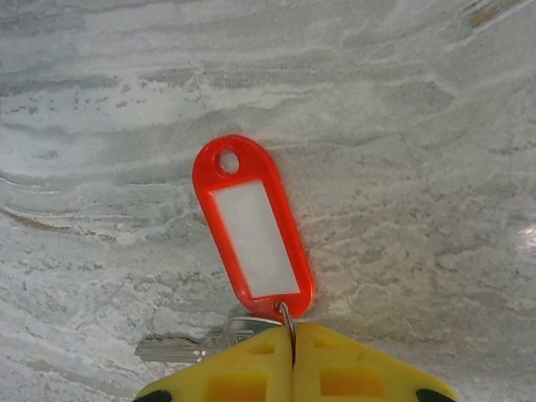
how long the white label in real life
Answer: 1.1 inches
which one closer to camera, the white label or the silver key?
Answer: The white label
